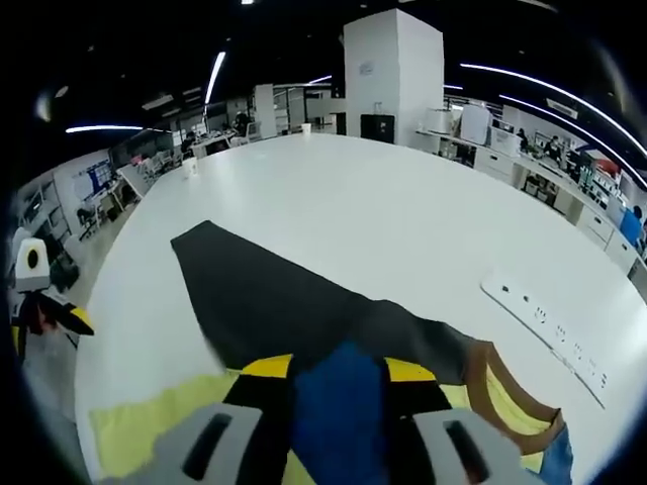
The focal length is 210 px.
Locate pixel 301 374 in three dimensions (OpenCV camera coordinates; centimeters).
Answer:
(-2.1, 7.8, 12.6)

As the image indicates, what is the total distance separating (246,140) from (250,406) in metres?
5.015

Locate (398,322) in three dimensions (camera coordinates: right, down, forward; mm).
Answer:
(57, 57, 175)

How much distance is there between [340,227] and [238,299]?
17.6cm

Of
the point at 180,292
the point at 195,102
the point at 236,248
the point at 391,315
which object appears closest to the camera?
the point at 391,315

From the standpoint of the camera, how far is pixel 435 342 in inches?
6.17

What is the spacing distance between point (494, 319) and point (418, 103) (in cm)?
252.5

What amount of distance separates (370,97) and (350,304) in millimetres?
2680

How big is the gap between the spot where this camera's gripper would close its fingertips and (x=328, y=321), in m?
0.060

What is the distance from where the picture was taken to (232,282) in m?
0.226

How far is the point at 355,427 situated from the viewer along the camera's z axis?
88 mm

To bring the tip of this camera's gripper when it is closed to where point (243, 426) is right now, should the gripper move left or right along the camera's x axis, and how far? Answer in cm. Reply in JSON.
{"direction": "left", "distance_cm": 4.1}

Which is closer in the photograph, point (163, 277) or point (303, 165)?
point (163, 277)

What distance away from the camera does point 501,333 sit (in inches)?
6.19

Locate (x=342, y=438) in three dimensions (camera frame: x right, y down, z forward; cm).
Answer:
(0.4, 9.5, 8.3)

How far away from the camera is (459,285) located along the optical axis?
0.214 metres

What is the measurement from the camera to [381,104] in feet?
6.287

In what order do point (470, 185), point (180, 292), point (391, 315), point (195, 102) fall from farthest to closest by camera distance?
point (195, 102) > point (470, 185) > point (180, 292) > point (391, 315)

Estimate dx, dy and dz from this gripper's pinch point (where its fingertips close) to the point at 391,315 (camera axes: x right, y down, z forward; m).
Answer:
(0.040, -0.004, 0.054)

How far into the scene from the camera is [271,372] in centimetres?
8.8

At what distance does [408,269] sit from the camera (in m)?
0.238

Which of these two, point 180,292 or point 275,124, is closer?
point 180,292

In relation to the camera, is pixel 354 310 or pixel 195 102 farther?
pixel 195 102

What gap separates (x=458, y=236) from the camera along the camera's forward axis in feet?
0.950

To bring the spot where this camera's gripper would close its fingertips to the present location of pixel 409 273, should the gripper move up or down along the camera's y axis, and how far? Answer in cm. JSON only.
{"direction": "up", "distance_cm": 3.8}

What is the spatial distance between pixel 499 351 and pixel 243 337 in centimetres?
24.3

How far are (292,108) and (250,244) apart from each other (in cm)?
590.5
